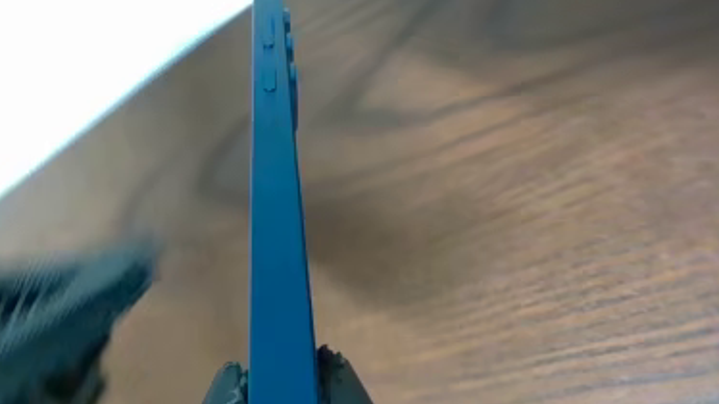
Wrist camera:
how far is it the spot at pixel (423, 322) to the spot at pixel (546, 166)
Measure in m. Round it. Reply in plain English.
It's about 0.10 metres.

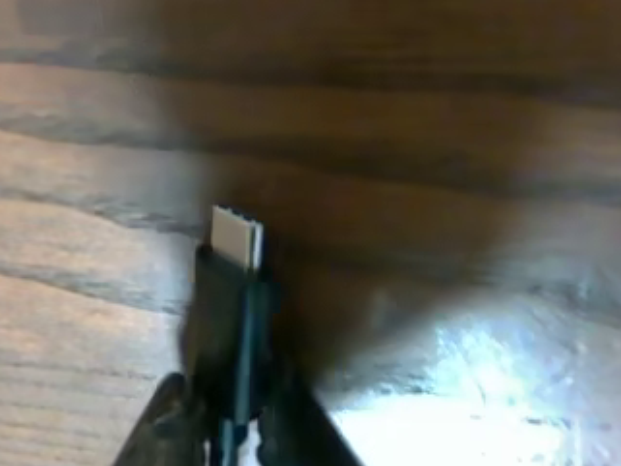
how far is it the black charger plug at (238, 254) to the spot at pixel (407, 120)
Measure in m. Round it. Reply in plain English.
It's about 0.03 metres.

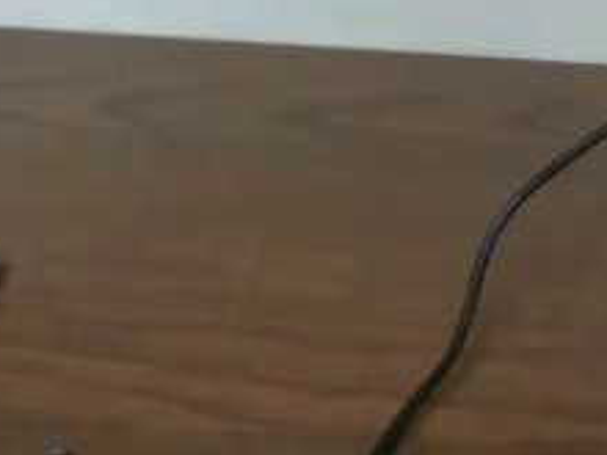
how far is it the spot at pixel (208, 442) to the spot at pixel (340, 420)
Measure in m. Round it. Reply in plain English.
It's about 0.05 metres.

